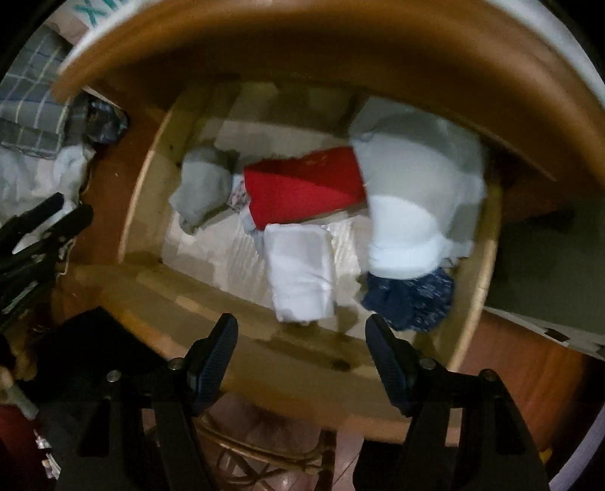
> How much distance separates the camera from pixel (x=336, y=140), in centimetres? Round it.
24 cm
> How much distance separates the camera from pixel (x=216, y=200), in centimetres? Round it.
22 cm
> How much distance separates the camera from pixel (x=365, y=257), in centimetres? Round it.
23 cm
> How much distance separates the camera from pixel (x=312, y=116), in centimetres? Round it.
24 cm
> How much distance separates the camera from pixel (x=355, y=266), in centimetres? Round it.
23 cm
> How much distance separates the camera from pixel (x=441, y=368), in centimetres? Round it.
7 cm
